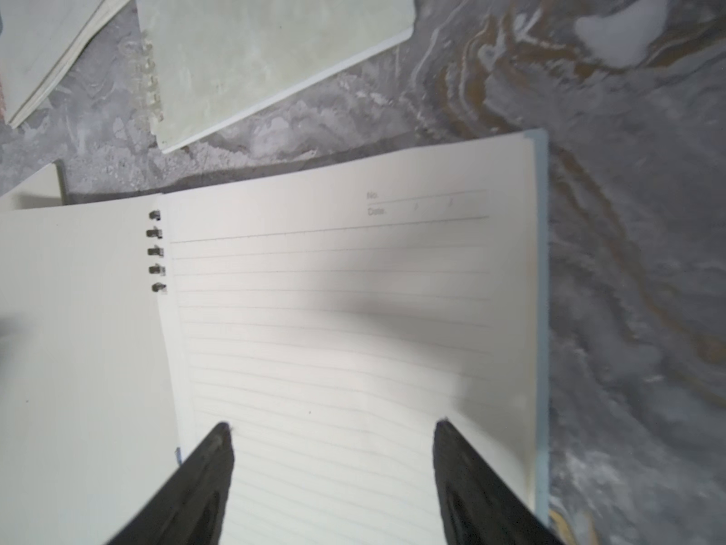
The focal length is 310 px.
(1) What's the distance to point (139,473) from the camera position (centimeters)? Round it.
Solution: 20 centimeters
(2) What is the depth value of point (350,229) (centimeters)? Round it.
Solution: 13 centimeters
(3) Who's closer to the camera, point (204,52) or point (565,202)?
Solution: Point (565,202)
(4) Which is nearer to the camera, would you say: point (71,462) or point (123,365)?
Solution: Point (123,365)
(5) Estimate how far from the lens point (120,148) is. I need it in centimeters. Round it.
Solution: 18 centimeters
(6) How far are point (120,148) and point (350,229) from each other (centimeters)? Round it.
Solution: 17 centimeters
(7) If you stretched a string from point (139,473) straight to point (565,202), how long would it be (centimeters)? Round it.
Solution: 28 centimeters
